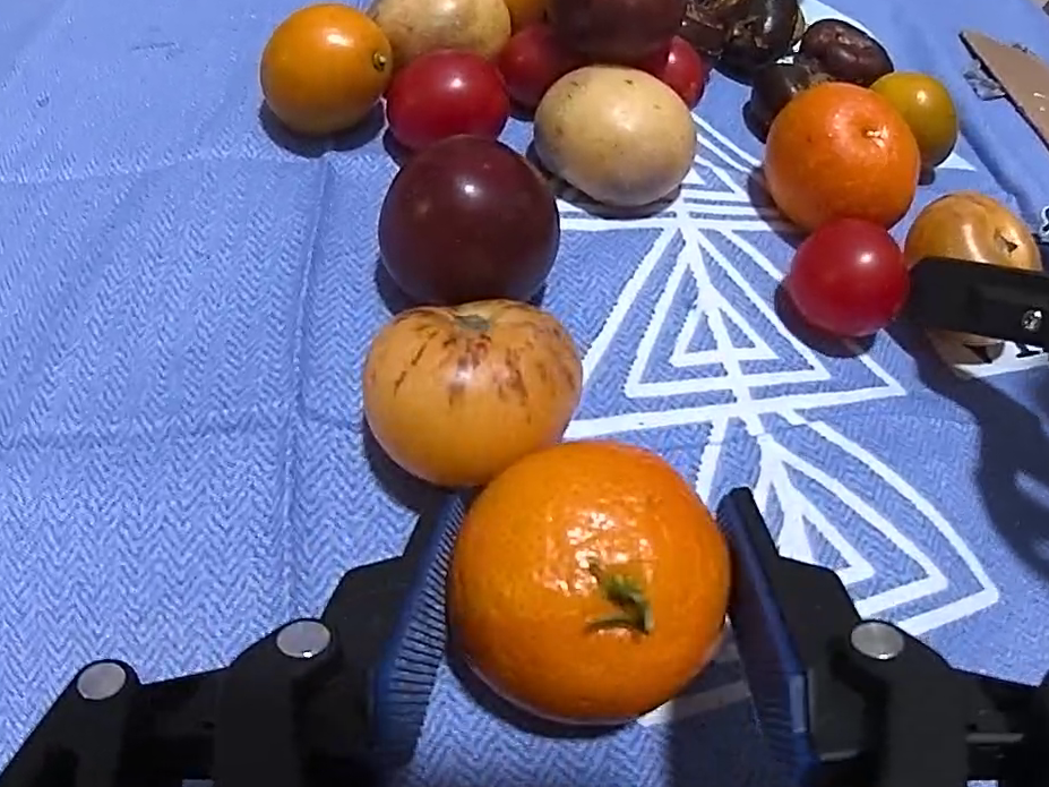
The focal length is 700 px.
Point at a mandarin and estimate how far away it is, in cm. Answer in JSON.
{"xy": [589, 583], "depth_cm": 9.0}
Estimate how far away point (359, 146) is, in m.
0.185
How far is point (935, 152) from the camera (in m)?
0.223
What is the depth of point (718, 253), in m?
0.189
